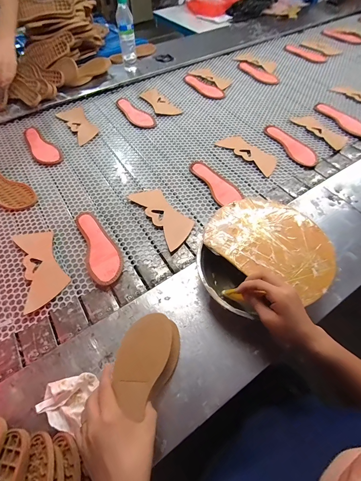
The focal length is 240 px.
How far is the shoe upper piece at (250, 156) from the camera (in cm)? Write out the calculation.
Edge pixels: (221, 139), (273, 171)
Actual span ≈ 19.4 cm
Apparent span = √((273 - 221)² + (171 - 139)²) = 61 px
Depth = focal length · actual span / apparent span = 240 · 19.4 / 61 = 76.3 cm
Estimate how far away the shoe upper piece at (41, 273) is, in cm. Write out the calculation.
Edge pixels: (21, 234), (32, 312)
Actual span ≈ 18.2 cm
Apparent span = √((32 - 21)² + (312 - 234)²) = 79 px
Depth = focal length · actual span / apparent span = 240 · 18.2 / 79 = 55.3 cm
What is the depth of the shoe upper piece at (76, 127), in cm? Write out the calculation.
Edge pixels: (67, 110), (91, 140)
Actual span ≈ 13.7 cm
Apparent span = √((91 - 67)² + (140 - 110)²) = 38 px
Depth = focal length · actual span / apparent span = 240 · 13.7 / 38 = 86.5 cm
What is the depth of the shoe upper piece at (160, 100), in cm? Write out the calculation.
Edge pixels: (147, 90), (177, 115)
Actual span ≈ 15.1 cm
Apparent span = √((177 - 147)² + (115 - 90)²) = 39 px
Depth = focal length · actual span / apparent span = 240 · 15.1 / 39 = 92.9 cm
